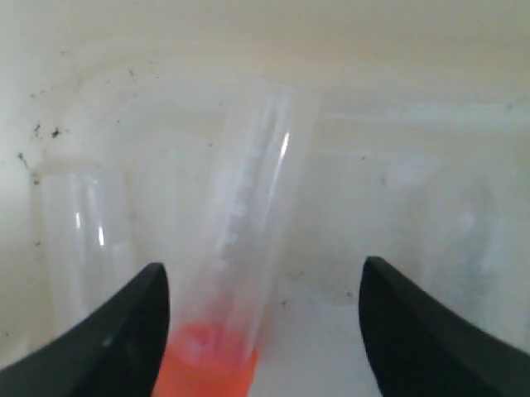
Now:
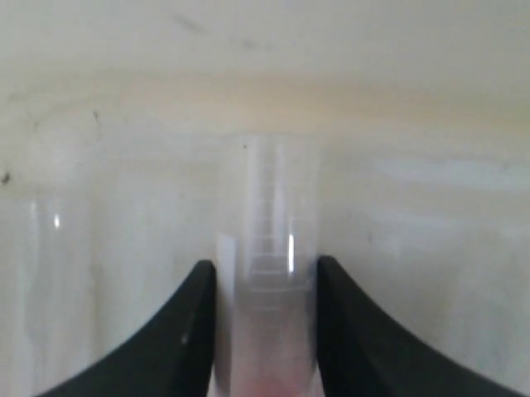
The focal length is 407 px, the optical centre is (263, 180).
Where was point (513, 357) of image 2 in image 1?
[514, 284]
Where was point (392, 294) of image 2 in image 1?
[401, 229]
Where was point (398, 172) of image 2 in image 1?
[407, 117]
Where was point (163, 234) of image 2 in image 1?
[194, 182]
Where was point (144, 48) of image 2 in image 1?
[173, 12]
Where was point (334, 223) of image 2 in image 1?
[348, 167]
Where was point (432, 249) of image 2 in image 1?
[438, 187]
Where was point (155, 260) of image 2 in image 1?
[187, 205]
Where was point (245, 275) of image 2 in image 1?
moved
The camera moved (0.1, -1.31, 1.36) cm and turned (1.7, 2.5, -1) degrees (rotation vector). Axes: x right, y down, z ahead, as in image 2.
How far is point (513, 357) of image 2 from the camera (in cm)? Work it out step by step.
Match in image 1: (514, 284)
Lens distortion: small
With the camera's turn undone = (514, 284) rotated by (-1.7, -2.5, 1) degrees = (490, 298)
Parallax in y = 298 - 357 = -59 px
Pixels from centre = 298 - 180 = 118 px
Depth = (focal length * move down - pixels from centre * move ahead) / parallax = (407 * (-1.31) - 118 * 1.36) / (-59) = (-533.17 - 160.48) / (-59) = -693.65 / (-59) = 11.8 cm
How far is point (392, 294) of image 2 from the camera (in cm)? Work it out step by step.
Match in image 1: (401, 229)
Lens distortion: small
With the camera's turn undone = (401, 229) rotated by (-1.7, -2.5, 1) degrees = (381, 243)
Parallax in y = 243 - 294 = -51 px
Pixels from centre = 243 - 180 = 63 px
Depth = (focal length * move down - pixels from centre * move ahead) / parallax = (407 * (-1.31) - 63 * 1.36) / (-51) = (-533.17 - 85.68) / (-51) = -618.85 / (-51) = 12.1 cm
